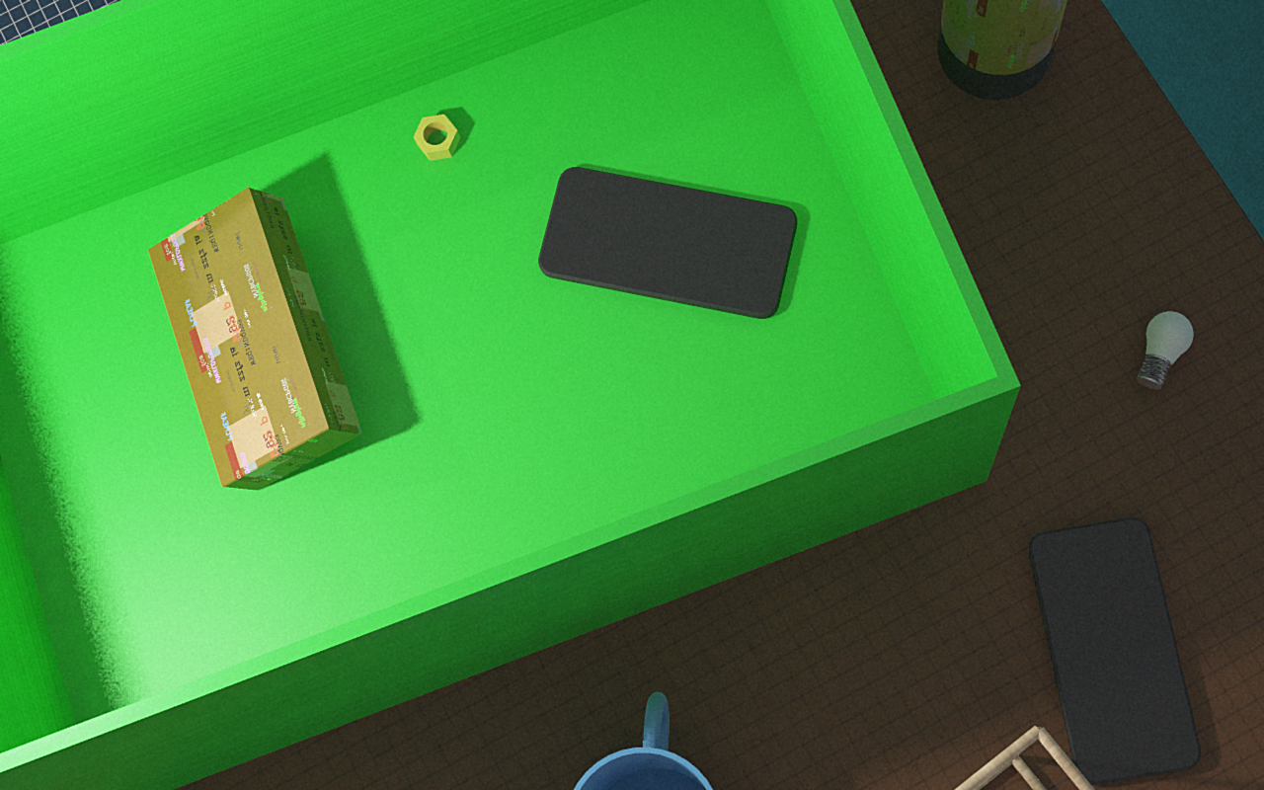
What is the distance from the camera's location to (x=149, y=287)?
1.34 m

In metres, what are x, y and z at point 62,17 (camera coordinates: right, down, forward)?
(-0.600, -0.398, 2.109)

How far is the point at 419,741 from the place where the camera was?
124.3cm

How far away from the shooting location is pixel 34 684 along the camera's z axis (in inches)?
47.75

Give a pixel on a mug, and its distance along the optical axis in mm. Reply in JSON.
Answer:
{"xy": [646, 760], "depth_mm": 1173}

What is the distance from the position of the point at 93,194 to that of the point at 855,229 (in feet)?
1.67

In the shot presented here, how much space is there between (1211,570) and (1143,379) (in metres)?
0.12

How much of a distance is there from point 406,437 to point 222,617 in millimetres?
163

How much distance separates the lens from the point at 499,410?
1.29m

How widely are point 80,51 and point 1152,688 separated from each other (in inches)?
29.16

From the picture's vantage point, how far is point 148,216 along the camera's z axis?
4.434 ft

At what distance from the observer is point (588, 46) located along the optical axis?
135.6 centimetres

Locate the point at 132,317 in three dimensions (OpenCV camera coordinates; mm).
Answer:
(-333, -52, 1333)

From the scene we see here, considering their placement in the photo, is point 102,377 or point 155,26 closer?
point 155,26

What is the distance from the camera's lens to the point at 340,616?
126.6 cm

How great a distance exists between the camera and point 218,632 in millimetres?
1270

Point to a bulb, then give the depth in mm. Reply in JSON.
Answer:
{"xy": [1164, 347], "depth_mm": 1243}

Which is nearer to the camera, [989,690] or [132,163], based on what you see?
[989,690]

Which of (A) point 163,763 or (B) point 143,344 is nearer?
(A) point 163,763
